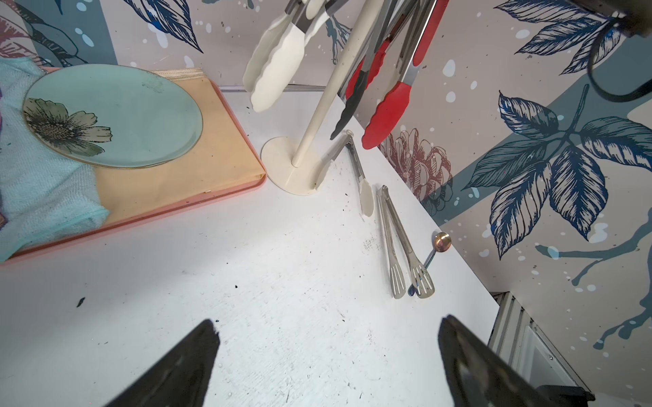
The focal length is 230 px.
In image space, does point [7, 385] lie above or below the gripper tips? Below.
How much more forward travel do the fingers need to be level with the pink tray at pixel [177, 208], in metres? 0.218 m.
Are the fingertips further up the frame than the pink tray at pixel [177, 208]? No.
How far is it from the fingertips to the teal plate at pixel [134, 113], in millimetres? 433 mm.
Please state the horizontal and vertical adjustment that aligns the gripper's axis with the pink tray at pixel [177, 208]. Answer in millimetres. Left by 206 mm, down by 67 mm.
